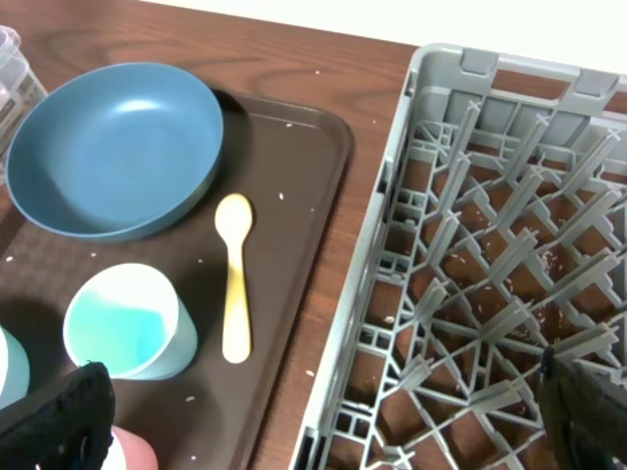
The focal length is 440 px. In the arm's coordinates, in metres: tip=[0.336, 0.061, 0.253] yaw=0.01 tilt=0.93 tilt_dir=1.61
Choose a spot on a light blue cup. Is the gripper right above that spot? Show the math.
Light blue cup: pixel (129, 330)
Where the gripper would land: (335, 452)
Error right in the image ≈ -0.153 m
Error up in the image ≈ 0.082 m
Image right, in the arm's axes = (cos(yaw), sin(yaw)) = (cos(0.01), sin(0.01)) = (1.000, 0.010)
Image up, in the arm's axes = (-sin(yaw), cos(yaw)) = (-0.010, 1.000)
Move = error right * image right + error up * image up = -0.153 * (1.000, 0.010) + 0.082 * (-0.010, 1.000) = (-0.154, 0.080) m
Goal = tip + move = (0.336, 0.061) + (-0.154, 0.080) = (0.182, 0.141) m
Distance to move = sqrt((-0.154)^2 + 0.080^2) = 0.174 m
Lined up (within 0.02 m)? 0.174 >= 0.02, so no
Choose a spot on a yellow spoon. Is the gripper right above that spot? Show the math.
Yellow spoon: pixel (233, 216)
Where the gripper would land: (335, 452)
Error right in the image ≈ -0.092 m
Error up in the image ≈ 0.199 m
Image right, in the arm's axes = (cos(yaw), sin(yaw)) = (cos(0.01), sin(0.01)) = (1.000, 0.010)
Image up, in the arm's axes = (-sin(yaw), cos(yaw)) = (-0.010, 1.000)
Move = error right * image right + error up * image up = -0.092 * (1.000, 0.010) + 0.199 * (-0.010, 1.000) = (-0.094, 0.198) m
Goal = tip + move = (0.336, 0.061) + (-0.094, 0.198) = (0.242, 0.259) m
Distance to move = sqrt((-0.094)^2 + 0.198^2) = 0.219 m
Lined up (within 0.02 m)? 0.219 >= 0.02, so no
